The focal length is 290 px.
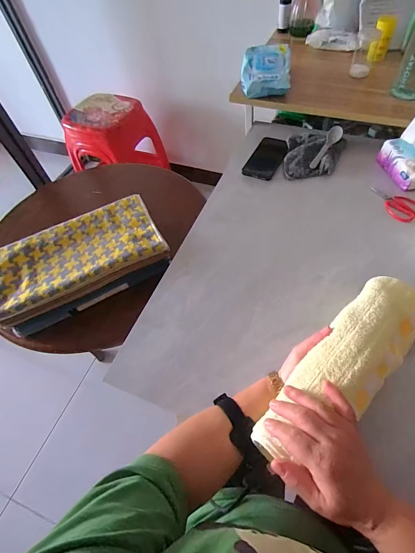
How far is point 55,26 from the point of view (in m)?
1.30

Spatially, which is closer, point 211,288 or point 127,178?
point 211,288

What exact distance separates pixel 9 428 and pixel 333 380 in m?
1.77

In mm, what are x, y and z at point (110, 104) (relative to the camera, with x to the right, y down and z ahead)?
(-388, -703, 1222)

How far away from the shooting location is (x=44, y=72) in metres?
1.48

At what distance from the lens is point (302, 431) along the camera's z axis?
0.971ft

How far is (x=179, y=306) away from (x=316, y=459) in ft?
1.06

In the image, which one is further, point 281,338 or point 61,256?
point 61,256

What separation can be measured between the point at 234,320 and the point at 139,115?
1093 millimetres

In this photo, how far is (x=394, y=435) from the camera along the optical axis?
0.40 meters

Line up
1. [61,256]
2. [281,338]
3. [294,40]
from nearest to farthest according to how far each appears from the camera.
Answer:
[281,338], [61,256], [294,40]

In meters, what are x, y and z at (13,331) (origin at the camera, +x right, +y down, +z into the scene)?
(-0.354, 0.102, 0.561)

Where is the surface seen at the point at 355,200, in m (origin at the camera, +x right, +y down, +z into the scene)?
(0.325, -0.166, 0.614)

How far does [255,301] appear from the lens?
0.52 meters

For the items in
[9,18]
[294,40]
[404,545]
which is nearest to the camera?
[404,545]

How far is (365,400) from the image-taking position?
340 millimetres

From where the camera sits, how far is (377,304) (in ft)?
1.30

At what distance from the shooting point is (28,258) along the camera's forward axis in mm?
592

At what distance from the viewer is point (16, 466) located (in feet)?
5.12

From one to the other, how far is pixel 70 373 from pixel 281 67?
1782mm

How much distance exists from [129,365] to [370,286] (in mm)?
398

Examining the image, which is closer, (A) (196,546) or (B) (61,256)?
(A) (196,546)

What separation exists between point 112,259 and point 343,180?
0.54m
